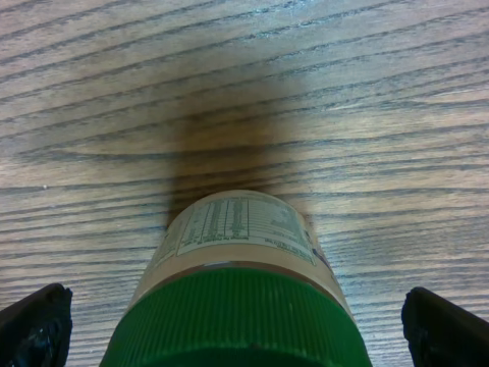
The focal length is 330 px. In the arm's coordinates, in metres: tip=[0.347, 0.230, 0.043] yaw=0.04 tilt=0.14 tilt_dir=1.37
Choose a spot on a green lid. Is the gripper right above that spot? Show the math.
Green lid: pixel (233, 316)
Spot straight below the gripper: (242, 231)
Gap right in the image ≈ -0.003 m
Gap up in the image ≈ 0.017 m (measured parallel to the ground, though from here the point appears below the landing spot)
Image right, in the arm's axes = (cos(yaw), sin(yaw)) = (cos(0.04), sin(0.04)) = (0.999, 0.040)
Image up, in the arm's axes = (-sin(yaw), cos(yaw)) = (-0.040, 0.999)
Move = gap right × image right + gap up × image up = -0.003 × (0.999, 0.040) + 0.017 × (-0.040, 0.999) = (-0.004, 0.017) m
Target = tip + move = (0.347, 0.230) + (-0.004, 0.017) = (0.343, 0.247) m
Length of the move = √((-0.004)² + 0.017²) = 0.017 m
Lined up (within 0.02 m)? 0.017 < 0.02, so yes
